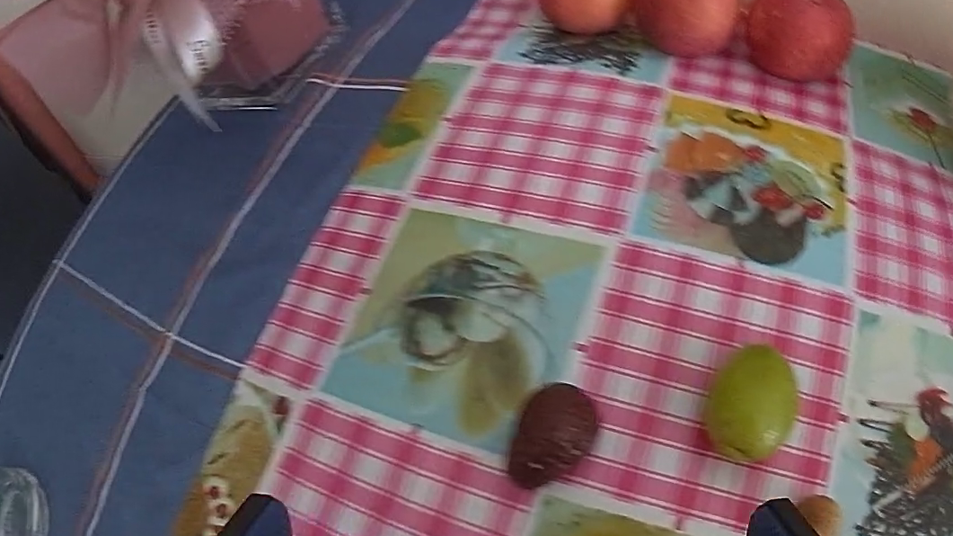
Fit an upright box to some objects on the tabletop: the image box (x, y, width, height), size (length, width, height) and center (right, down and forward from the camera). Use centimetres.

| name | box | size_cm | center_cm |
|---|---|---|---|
| green fruit | [703, 344, 95, 117] | [4.5, 3.6, 3.1] | [10.9, 5.4, 19.7] |

